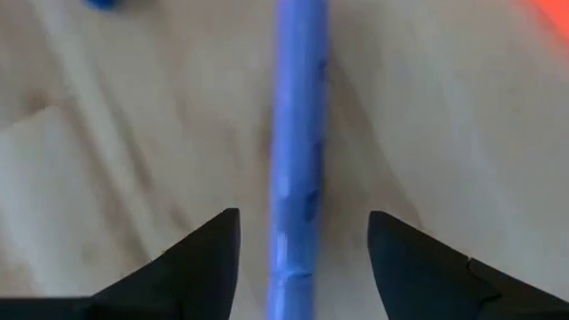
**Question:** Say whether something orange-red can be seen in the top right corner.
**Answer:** Yes, something orange-red is partly visible in the top right corner.

**Question:** Could you work out the distance between the purple marker at column 296, row 162 and the spot at pixel column 251, row 121?
**Answer:** 2.6 centimetres.

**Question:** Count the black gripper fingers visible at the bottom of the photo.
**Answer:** Two

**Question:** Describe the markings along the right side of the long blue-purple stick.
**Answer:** Small dark patches

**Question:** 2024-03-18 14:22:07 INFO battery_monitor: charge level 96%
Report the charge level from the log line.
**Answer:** 96%

